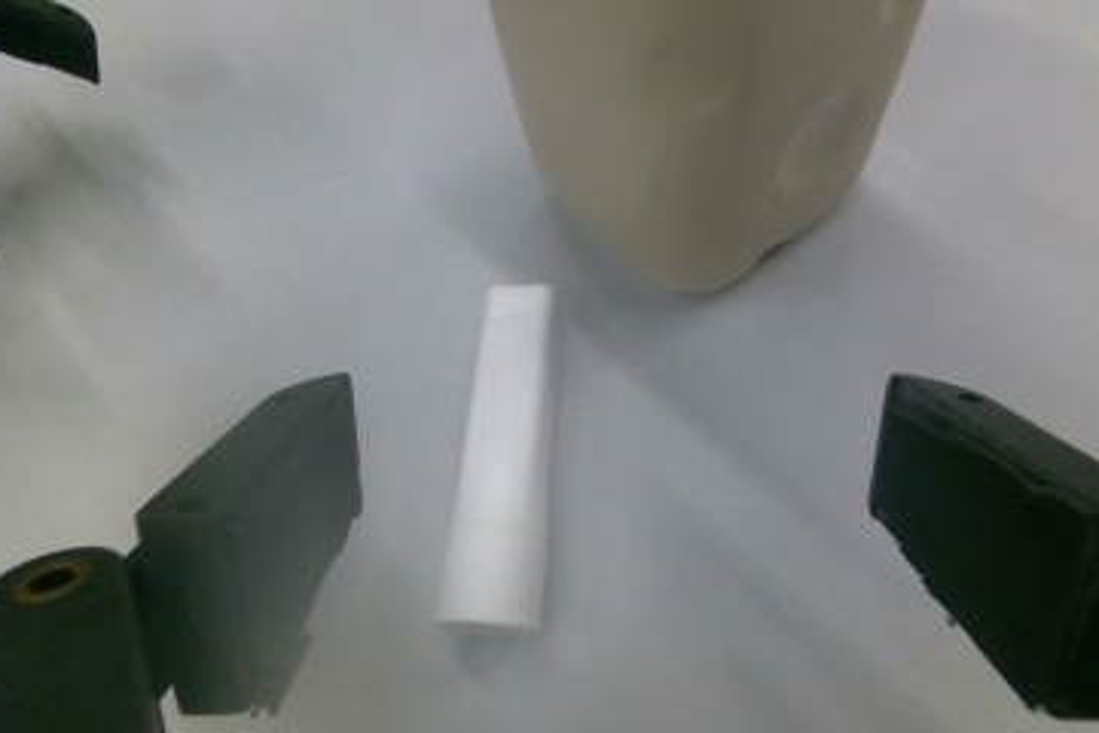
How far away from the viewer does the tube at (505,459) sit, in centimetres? 15.7
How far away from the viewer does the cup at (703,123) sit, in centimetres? 13.1
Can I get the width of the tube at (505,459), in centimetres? 2.1
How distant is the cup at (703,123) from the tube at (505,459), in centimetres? 8.5
